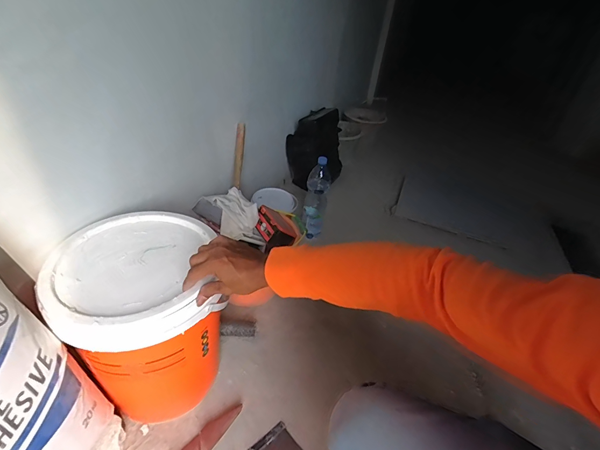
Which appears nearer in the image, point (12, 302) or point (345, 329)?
point (12, 302)

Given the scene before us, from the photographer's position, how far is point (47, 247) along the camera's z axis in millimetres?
606

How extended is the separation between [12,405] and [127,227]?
348mm

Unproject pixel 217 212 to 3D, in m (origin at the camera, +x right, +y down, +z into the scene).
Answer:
(-0.249, -0.037, 0.980)

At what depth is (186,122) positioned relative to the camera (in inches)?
36.95

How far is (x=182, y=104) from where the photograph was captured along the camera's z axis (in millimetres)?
918

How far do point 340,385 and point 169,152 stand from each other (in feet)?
2.53

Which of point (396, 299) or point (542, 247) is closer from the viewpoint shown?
point (396, 299)

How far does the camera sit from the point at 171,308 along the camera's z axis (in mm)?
523

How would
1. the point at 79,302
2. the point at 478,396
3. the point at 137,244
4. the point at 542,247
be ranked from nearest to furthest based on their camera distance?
the point at 79,302 → the point at 137,244 → the point at 478,396 → the point at 542,247

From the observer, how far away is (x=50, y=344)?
0.48 metres

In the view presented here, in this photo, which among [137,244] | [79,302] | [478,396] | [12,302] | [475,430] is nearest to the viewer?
[475,430]

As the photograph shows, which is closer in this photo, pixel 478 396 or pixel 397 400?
pixel 397 400

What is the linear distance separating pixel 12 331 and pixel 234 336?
55.2cm

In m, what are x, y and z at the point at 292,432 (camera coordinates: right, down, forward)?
(-0.017, 0.474, 0.748)

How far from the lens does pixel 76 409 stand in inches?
20.51

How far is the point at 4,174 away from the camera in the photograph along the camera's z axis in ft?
1.69

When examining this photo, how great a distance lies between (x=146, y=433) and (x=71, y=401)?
0.28m

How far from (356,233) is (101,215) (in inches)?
50.44

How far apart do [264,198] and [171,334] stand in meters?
0.74

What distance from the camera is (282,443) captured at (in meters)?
0.72

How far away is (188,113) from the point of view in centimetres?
94.1

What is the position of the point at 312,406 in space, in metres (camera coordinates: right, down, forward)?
(0.031, 0.441, 0.797)
